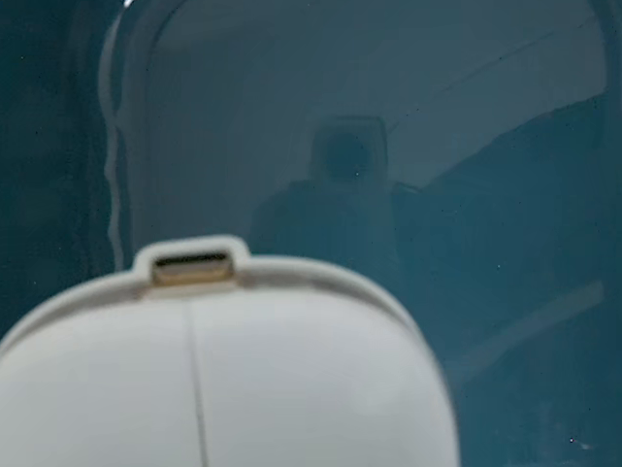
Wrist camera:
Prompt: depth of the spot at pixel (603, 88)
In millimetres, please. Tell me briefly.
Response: The spot at pixel (603, 88) sits 165mm from the camera.

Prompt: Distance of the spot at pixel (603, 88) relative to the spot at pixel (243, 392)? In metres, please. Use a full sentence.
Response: The direct distance between the spot at pixel (243, 392) and the spot at pixel (603, 88) works out to 0.131m.

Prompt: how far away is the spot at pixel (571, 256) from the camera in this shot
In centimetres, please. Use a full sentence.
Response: The distance between the lens and the spot at pixel (571, 256) is 17.0cm.

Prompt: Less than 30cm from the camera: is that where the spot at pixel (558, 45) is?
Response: Yes.

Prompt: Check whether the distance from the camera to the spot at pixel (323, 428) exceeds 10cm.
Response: No.

